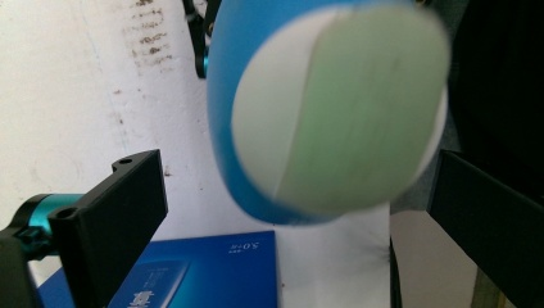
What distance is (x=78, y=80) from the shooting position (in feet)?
0.95

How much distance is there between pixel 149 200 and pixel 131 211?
0.033 feet

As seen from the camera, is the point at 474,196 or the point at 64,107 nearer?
the point at 474,196

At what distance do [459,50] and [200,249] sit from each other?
0.37 metres

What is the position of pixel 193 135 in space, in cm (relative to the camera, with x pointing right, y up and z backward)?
(-8.7, 2.1, -30.6)

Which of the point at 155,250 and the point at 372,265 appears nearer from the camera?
the point at 155,250

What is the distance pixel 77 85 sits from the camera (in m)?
0.29

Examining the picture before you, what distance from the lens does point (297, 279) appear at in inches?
14.16

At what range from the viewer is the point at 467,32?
11.87 inches

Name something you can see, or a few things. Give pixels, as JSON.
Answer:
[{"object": "cap", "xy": [347, 109]}]

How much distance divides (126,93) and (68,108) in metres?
0.07

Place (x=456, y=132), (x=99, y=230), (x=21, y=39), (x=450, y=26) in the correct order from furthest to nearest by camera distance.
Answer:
(x=456, y=132), (x=450, y=26), (x=21, y=39), (x=99, y=230)

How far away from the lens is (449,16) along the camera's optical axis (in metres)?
0.31

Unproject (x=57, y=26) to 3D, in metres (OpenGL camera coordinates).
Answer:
(-0.214, 0.127, -0.275)

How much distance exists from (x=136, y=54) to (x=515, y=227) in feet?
1.03

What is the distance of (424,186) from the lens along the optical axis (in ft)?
1.30

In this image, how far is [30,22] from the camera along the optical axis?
27.4cm

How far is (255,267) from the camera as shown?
27.5 centimetres
